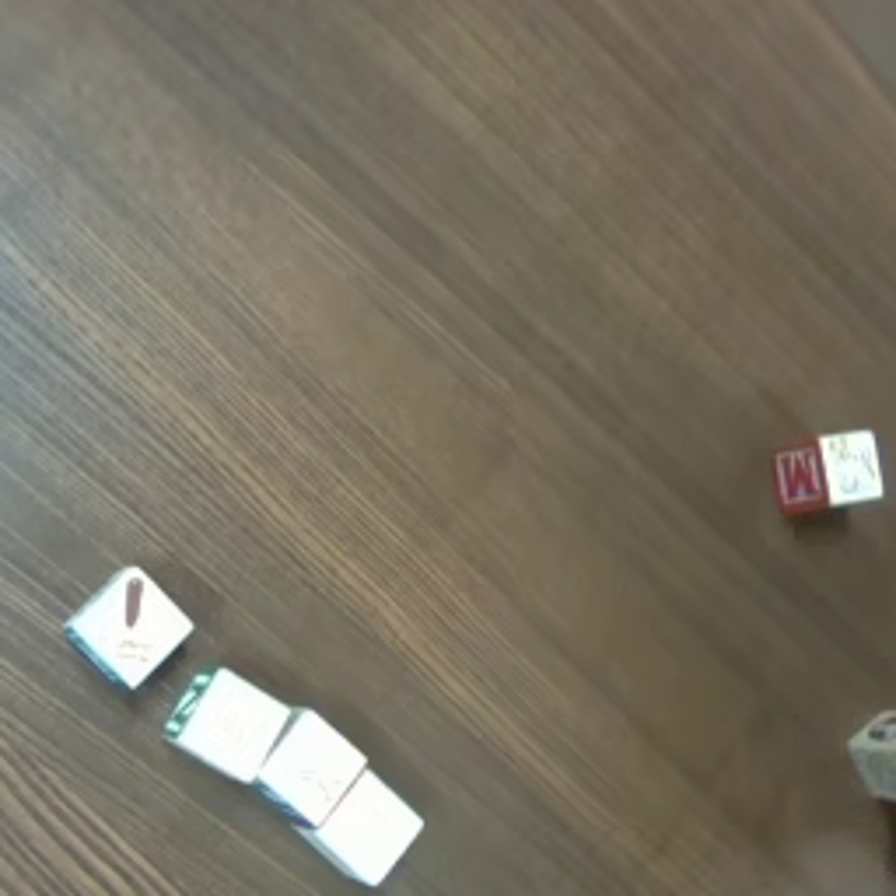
[INFO] range to the whitish block at pixel (x=225, y=729): 38.9 centimeters.
[INFO] breadth of the whitish block at pixel (x=225, y=729): 3.5 centimeters.
